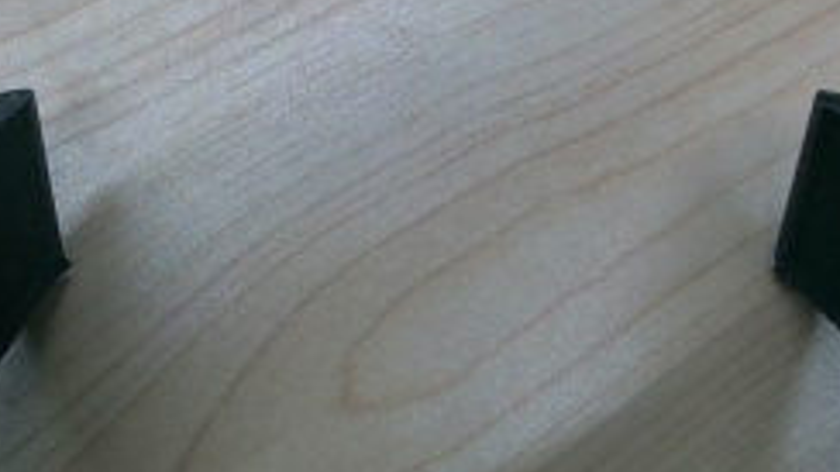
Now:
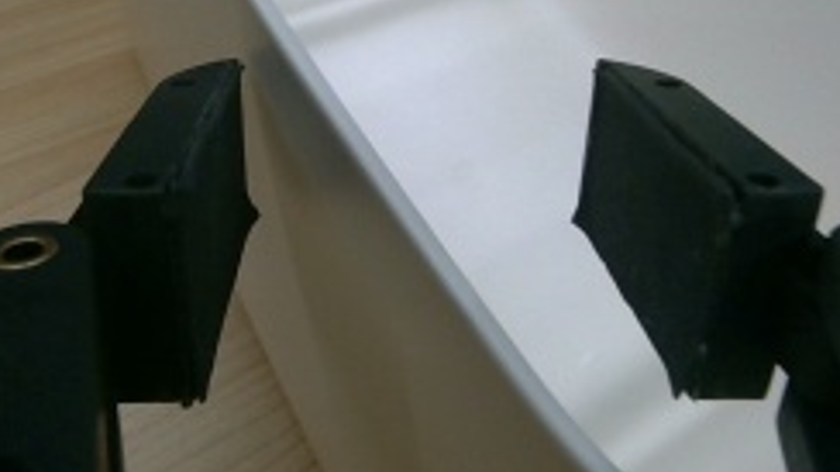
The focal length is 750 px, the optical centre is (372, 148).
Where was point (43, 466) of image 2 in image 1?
on the gripper
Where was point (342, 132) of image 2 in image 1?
moved
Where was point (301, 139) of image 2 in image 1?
moved
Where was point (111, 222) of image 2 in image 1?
on the gripper
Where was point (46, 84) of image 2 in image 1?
out of view
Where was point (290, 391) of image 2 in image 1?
out of view
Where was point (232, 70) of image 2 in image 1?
on the gripper
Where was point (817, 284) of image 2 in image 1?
on the gripper
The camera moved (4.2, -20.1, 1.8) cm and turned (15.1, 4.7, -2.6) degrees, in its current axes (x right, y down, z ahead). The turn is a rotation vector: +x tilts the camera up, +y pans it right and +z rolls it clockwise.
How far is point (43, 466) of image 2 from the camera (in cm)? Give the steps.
Same point in image 1: it moves with the camera, so can't triangulate
Depth by eye: about 5.0 cm
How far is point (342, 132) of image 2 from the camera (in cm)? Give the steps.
Same point in image 1: it moved, so can't triangulate
Depth by eye: about 9.6 cm
